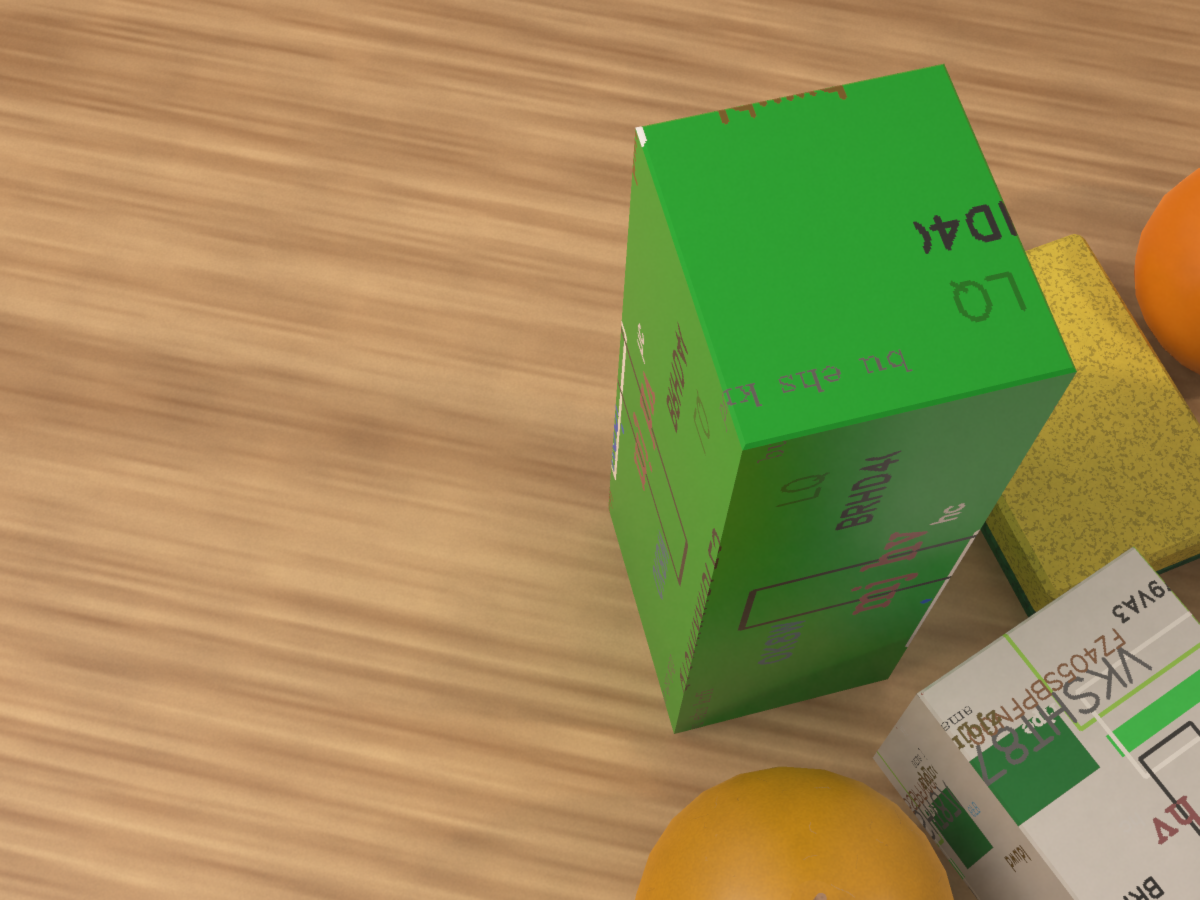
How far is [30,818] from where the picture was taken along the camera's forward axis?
1.566 ft

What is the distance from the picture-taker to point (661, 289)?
351 mm

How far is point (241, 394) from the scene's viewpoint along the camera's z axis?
0.535m

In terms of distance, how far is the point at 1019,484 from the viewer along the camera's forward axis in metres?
0.501

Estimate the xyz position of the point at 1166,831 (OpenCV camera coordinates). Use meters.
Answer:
(0.141, 0.095, 0.415)

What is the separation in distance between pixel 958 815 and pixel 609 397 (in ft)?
0.567

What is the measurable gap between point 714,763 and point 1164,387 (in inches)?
7.16

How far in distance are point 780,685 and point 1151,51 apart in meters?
0.287

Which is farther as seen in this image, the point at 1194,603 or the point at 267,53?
the point at 267,53

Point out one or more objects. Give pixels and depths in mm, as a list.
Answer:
- box (815,385): 314 mm

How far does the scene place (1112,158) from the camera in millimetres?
581

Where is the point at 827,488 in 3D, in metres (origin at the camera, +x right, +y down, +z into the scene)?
(0.046, 0.008, 0.339)

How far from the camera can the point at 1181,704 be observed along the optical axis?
1.407ft

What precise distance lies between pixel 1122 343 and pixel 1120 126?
0.105 metres

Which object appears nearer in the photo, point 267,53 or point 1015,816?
point 1015,816

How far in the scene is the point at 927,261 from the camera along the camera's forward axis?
12.84 inches

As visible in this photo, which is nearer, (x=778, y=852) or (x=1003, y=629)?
(x=778, y=852)

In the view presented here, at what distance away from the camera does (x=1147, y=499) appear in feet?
1.641
